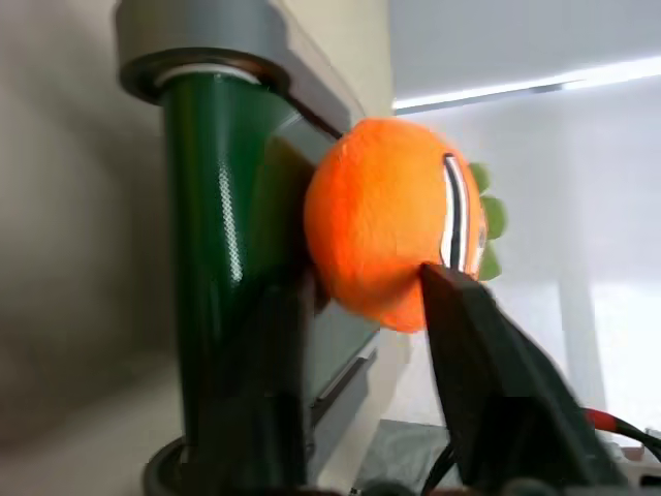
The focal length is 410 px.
What's the distance to the toy from the camera position? No need to be exact. Use a full sentence.
Measured from the camera, the toy is 100 millimeters away.
What's the range from the camera to the spot at pixel (193, 217)? No need to be exact. Use a full sentence.
As far as I can tell, the spot at pixel (193, 217) is 80 millimeters from the camera.
In this picture, how far from the camera is the spot at pixel (195, 338)? No need to be exact. Use a full sentence.
The spot at pixel (195, 338) appears at a camera distance of 85 millimeters.
